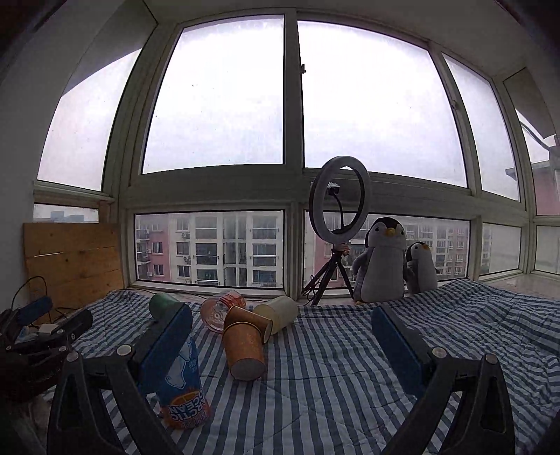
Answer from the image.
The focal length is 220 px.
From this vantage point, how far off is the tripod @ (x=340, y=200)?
around 70 centimetres
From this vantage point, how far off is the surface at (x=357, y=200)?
around 69 centimetres
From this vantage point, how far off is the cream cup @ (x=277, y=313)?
around 45 centimetres
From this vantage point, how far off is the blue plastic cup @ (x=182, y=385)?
around 16 centimetres
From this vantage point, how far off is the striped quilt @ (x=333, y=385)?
around 27 centimetres
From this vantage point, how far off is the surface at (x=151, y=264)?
around 80 centimetres
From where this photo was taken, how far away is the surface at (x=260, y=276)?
around 80 centimetres
